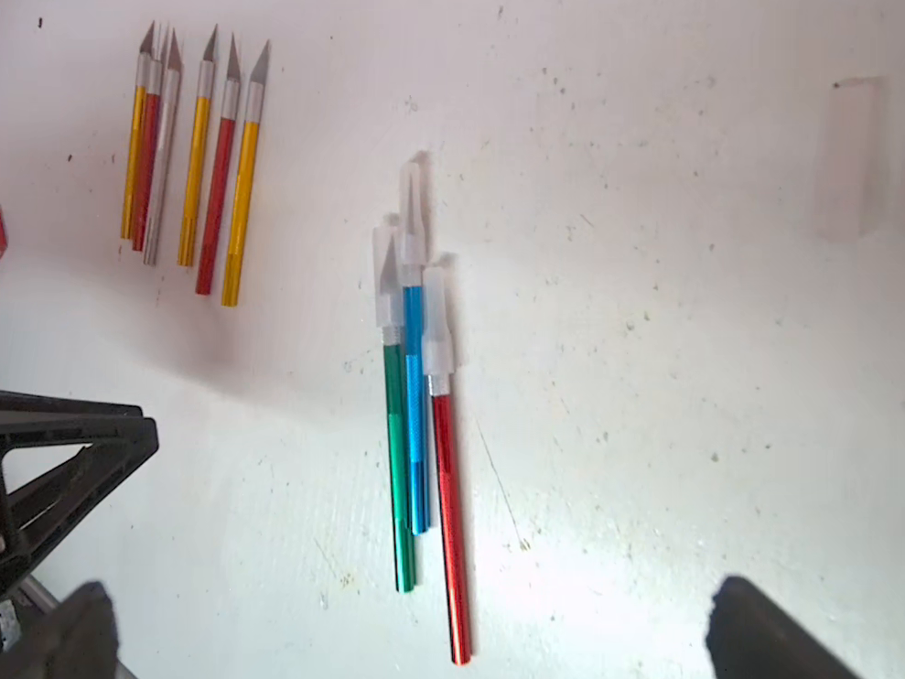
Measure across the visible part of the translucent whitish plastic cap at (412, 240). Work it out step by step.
True span ≈ 5.2 cm
Opposite edges: (412, 161), (412, 286)
Span in pixels = 286 - 161 = 125 px
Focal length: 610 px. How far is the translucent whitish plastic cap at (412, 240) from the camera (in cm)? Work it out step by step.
Depth = focal length * true span / span in pixels = 610 * 5.2 / 125 = 25.4 cm
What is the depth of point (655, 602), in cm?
19.9
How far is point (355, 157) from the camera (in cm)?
29.2
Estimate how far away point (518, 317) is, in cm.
23.6
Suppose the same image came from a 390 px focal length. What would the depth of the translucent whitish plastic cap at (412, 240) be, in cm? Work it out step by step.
Depth = focal length * true span / span in pixels = 390 * 5.2 / 125 = 16.2 cm
